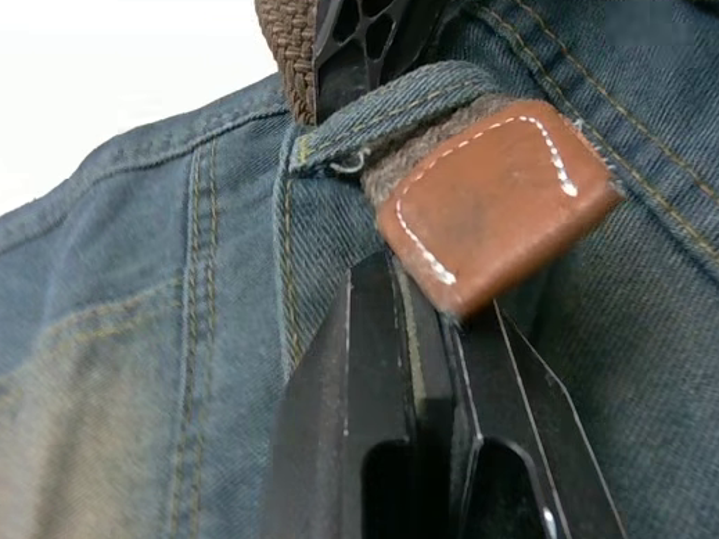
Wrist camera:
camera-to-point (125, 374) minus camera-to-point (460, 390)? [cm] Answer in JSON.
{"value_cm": 5.9}

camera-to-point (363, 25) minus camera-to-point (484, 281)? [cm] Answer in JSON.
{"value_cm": 3.9}

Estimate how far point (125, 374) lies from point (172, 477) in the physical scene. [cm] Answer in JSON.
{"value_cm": 2.7}

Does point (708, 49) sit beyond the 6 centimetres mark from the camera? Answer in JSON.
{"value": true}

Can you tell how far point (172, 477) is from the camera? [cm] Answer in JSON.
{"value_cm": 10.6}

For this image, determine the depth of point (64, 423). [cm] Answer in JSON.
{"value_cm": 12.0}

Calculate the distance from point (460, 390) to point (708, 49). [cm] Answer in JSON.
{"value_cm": 10.0}

